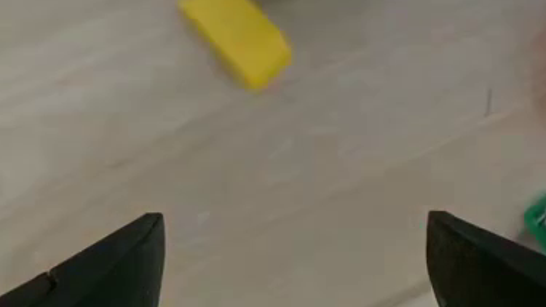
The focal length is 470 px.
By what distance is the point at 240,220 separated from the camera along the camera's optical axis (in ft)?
0.56

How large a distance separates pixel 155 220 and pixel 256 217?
0.07 metres

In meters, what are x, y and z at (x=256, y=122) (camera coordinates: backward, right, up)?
(-0.169, -0.006, 0.011)

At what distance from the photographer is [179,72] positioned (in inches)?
6.39

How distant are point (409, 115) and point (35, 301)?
14.7 cm

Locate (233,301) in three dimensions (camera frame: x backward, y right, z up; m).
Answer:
(-0.175, -0.015, -0.055)

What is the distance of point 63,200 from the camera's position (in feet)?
0.52

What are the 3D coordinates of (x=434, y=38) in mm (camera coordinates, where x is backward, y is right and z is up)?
(-178, 60, 43)

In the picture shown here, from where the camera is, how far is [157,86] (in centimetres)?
16.1

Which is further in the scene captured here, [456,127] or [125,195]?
[456,127]

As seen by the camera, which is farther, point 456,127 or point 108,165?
point 456,127

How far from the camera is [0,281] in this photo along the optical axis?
0.16 m

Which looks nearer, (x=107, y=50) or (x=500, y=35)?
(x=107, y=50)

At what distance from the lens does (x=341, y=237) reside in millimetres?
180

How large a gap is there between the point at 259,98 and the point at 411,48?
0.06m

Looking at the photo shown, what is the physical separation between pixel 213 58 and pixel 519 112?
0.12m

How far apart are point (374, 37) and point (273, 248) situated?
86 mm

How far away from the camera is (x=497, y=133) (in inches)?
7.38

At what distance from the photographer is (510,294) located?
7.9 centimetres

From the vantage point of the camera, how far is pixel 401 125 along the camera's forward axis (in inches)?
7.07

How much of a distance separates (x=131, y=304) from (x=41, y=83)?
0.333 ft
